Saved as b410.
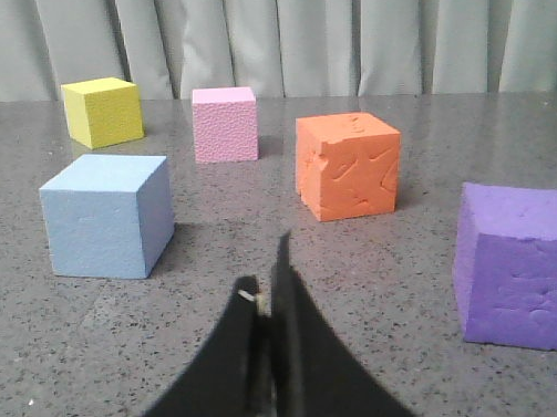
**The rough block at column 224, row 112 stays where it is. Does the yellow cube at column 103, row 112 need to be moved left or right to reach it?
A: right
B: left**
A

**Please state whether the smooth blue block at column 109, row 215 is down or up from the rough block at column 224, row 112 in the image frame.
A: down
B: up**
A

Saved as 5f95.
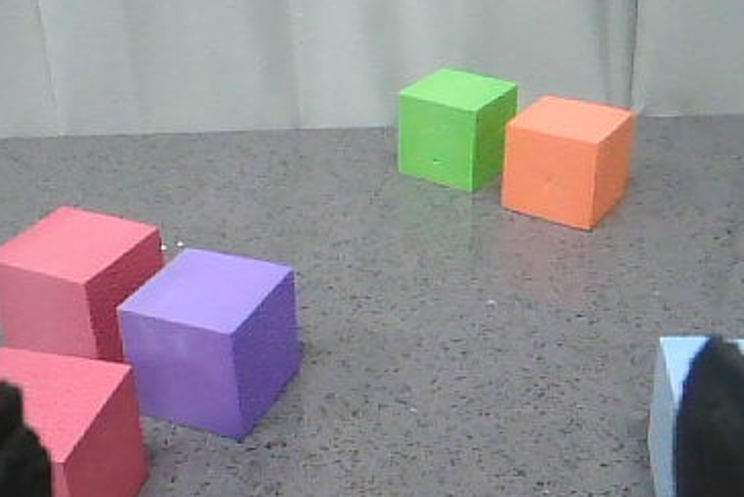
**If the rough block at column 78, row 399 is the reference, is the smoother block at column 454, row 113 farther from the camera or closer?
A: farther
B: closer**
A

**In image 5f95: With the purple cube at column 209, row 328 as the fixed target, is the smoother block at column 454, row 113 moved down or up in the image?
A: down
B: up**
A

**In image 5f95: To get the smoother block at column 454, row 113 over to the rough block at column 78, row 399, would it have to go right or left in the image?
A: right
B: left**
B

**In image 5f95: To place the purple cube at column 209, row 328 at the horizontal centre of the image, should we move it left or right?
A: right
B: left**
A

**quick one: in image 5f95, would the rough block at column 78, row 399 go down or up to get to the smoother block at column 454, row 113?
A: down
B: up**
B

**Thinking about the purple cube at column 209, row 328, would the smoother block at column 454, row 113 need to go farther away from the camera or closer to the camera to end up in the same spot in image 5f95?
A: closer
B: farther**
A

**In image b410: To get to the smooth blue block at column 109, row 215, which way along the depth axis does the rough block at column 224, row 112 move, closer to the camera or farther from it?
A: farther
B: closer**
B

